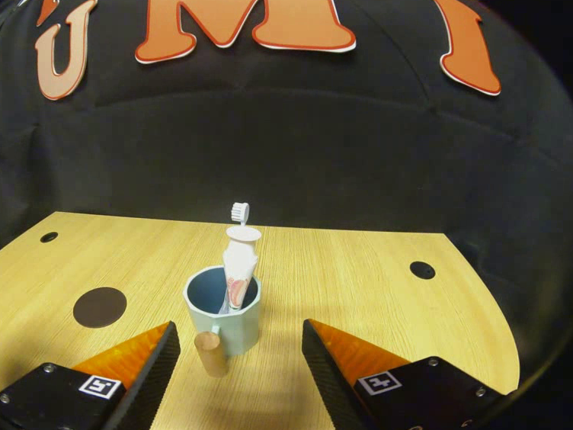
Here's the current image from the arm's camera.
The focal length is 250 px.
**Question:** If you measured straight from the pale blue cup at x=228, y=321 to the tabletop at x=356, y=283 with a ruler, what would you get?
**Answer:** around 237 mm

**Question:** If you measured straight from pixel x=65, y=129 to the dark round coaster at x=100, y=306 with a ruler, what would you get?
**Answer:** around 501 mm

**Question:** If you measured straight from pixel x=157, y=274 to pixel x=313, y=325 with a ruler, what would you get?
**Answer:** around 308 mm

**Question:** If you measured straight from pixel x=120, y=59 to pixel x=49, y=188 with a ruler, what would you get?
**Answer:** around 537 mm

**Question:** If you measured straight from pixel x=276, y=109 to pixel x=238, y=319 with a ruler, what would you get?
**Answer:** around 348 mm

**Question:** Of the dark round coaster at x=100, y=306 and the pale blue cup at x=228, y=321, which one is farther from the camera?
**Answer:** the dark round coaster

